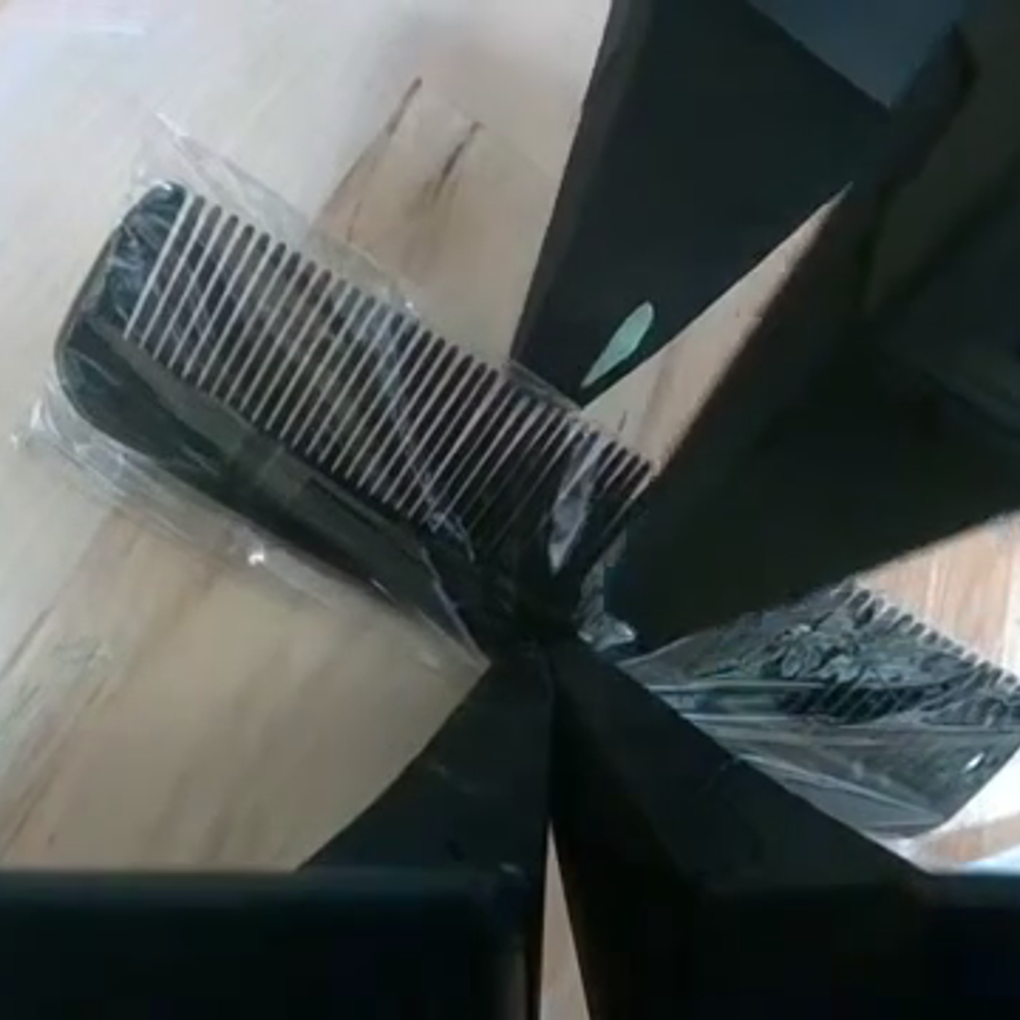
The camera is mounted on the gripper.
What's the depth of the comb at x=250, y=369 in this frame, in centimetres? 9.6 cm
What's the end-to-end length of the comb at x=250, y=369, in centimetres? 6.2 cm
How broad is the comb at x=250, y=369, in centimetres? 2.8 cm
